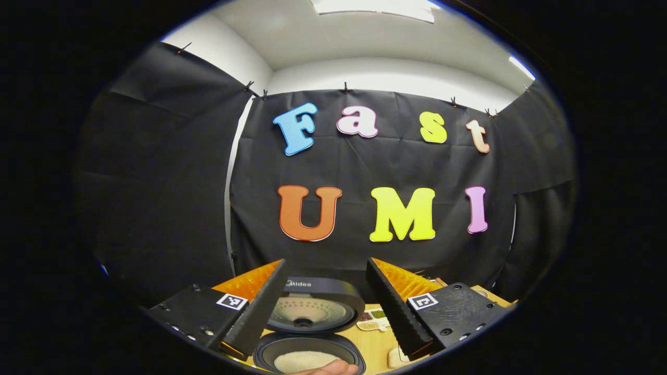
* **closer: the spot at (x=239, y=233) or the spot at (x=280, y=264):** spot at (x=280, y=264)
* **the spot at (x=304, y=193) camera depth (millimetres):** 776
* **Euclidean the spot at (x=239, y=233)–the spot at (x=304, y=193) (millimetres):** 437
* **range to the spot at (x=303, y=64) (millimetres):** 1151
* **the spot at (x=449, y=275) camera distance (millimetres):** 606
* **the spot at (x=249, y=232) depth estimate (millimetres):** 741
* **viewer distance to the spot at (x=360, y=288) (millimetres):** 656
